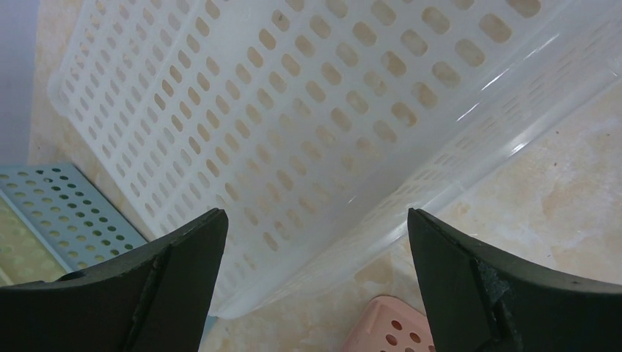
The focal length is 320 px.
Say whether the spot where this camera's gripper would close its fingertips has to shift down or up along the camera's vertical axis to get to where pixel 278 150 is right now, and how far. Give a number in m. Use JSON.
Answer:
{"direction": "up", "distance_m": 0.039}

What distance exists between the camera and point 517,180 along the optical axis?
191 mm

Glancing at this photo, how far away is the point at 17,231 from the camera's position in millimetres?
284

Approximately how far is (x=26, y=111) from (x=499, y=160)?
54.8 centimetres

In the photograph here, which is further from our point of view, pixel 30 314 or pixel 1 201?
pixel 1 201

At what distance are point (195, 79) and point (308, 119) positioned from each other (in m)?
0.112

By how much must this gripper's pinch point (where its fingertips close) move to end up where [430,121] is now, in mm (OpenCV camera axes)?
(73, -54, 53)

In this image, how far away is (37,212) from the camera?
1.004ft

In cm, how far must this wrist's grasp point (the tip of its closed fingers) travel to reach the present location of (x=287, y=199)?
10.5

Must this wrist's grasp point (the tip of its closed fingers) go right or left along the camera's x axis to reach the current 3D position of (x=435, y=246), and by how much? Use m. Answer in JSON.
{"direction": "right", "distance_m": 0.043}

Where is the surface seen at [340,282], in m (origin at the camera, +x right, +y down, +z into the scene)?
(0.020, 0.087, 0.259)

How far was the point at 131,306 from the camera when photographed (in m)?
0.073

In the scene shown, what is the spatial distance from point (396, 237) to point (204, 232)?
153mm

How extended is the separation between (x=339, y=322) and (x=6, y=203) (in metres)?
0.330

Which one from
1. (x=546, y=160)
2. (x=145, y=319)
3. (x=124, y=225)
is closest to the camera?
(x=145, y=319)

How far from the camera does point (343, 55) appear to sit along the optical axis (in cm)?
22.1

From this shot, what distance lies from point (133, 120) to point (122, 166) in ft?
0.177

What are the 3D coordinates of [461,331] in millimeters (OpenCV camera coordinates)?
(44, 47, 94)

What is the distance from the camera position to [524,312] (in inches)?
2.57

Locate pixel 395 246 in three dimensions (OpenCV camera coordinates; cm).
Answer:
(5.8, 5.1, 23.3)

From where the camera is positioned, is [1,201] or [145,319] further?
[1,201]

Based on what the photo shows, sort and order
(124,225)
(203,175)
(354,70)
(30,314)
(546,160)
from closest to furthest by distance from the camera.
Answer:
(30,314), (546,160), (354,70), (203,175), (124,225)

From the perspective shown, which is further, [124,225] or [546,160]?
[124,225]

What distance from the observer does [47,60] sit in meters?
0.371

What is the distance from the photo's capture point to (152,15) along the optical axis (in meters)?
0.278

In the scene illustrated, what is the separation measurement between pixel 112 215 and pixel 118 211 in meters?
0.016

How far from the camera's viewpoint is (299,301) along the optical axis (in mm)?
281
